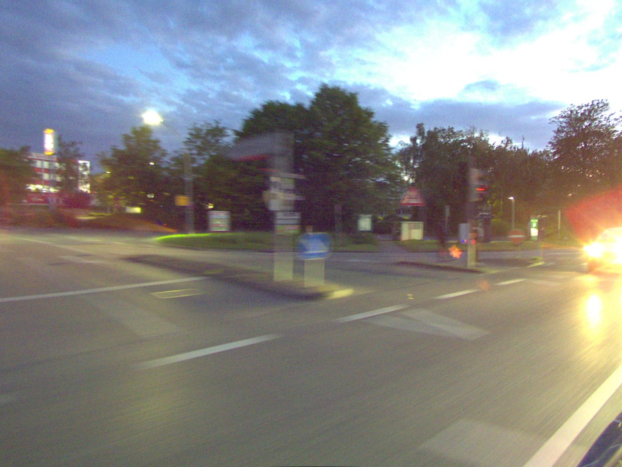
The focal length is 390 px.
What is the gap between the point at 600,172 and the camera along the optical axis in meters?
46.0

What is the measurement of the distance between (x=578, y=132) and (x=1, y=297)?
60.5 m

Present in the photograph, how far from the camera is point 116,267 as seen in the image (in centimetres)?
1364

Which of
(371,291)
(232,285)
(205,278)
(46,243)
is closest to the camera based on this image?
(371,291)

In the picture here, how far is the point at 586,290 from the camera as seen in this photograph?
29.2 feet

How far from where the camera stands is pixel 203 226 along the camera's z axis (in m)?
46.4

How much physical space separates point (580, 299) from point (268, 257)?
1256cm

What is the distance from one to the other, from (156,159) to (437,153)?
113 ft

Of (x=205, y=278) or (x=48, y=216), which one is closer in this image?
(x=205, y=278)

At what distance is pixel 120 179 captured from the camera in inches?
1549

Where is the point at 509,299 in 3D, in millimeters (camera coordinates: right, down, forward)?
(4134, 1312, 8012)

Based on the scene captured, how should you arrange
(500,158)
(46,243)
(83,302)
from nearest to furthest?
1. (83,302)
2. (46,243)
3. (500,158)

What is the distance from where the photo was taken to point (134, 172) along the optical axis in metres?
40.1

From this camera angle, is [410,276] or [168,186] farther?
[168,186]

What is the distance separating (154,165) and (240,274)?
35.4 meters

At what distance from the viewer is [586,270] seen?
42.8 feet

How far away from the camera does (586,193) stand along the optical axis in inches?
1857

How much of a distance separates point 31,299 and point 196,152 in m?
39.8

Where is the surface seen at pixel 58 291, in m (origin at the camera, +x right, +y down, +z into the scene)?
(-5.95, 1.32, 9.20)

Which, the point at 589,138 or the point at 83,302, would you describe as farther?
the point at 589,138

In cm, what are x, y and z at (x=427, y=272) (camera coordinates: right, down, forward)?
(383, 123, 1263)

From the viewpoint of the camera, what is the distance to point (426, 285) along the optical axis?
9952 mm

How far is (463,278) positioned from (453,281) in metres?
0.96
